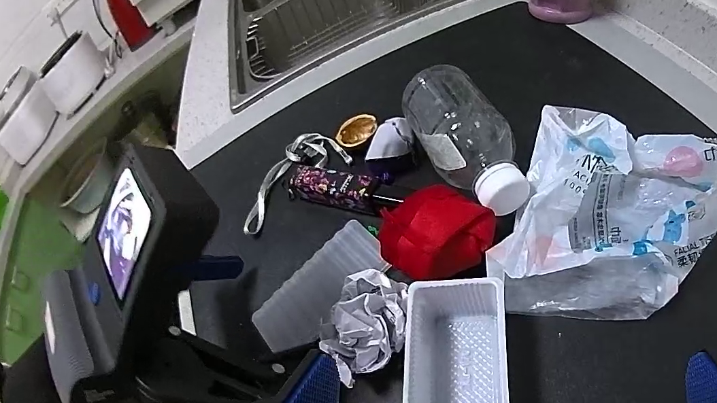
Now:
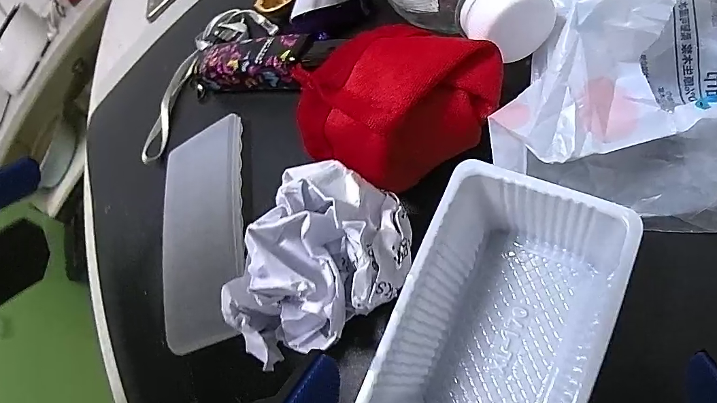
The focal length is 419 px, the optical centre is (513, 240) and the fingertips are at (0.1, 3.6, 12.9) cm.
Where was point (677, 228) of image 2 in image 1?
[587, 317]
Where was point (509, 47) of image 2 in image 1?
[502, 209]
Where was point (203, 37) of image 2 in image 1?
[291, 149]
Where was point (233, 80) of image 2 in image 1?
[321, 197]
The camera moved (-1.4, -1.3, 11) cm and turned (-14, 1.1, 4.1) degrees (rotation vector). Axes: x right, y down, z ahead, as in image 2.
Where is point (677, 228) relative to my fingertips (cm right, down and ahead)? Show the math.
In image 1: (587, 317)
Lens distortion: small
With the camera's turn undone = (587, 317) rotated by (14, -1.1, -4.1) degrees = (579, 209)
Parallax in x = 579 - 677 = -98 px
Pixels from centre = 579 - 513 = 66 px
Depth = (focal length * move right - pixels from centre * move ahead) / parallax = (419 * (-1.4) - 66 * 11) / (-98) = (-586.6 - 726) / (-98) = -1312.6 / (-98) = 13.4 cm
Right of the camera ~ 5.5 cm
Down from the camera ~ -0.4 cm
Offset = (right, down, depth) - fingertips = (5.5, -0.4, 13.4) - (0.1, 3.6, 12.9) = (5.4, -4.0, 0.5) cm
Between the fingers? no
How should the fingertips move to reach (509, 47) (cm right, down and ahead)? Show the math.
In image 1: (502, 209)
Lens distortion: too large to triangulate
Estimated depth ~ 13.5 cm
Right of the camera ~ -0.1 cm
Down from the camera ~ -6.7 cm
Offset = (right, down, depth) - fingertips = (-0.1, -6.7, 13.5) - (0.1, 3.6, 12.9) = (-0.2, -10.3, 0.6) cm
Between the fingers? no
